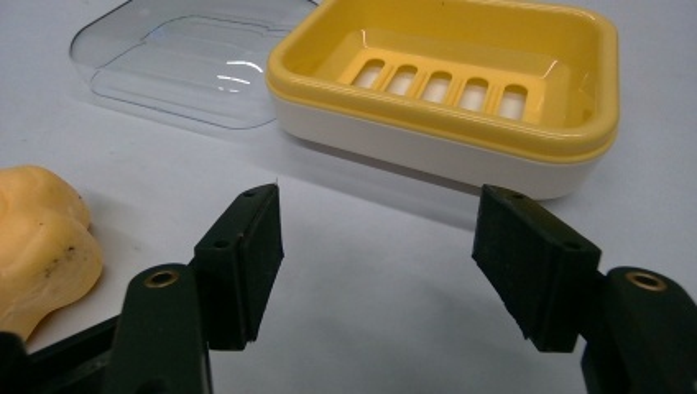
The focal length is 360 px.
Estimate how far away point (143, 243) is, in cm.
13.8
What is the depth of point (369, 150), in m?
0.142
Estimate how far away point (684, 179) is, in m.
0.140
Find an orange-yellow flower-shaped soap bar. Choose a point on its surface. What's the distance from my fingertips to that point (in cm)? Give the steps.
Where the fingertips would meet: at (376, 217), depth ≈ 11.2 cm
Orange-yellow flower-shaped soap bar: at (50, 247), depth ≈ 10.4 cm
Forward = object depth - fingertip depth = 10.4 - 11.2 = -0.8 cm
Right of the fingertips ≈ -9.7 cm
Down from the fingertips ≈ 0.8 cm
Distance = sqrt(forward^2 + right^2 + down^2) = sqrt((-0.8)^2 + (-9.7)^2 + 0.8^2) = 9.8 cm
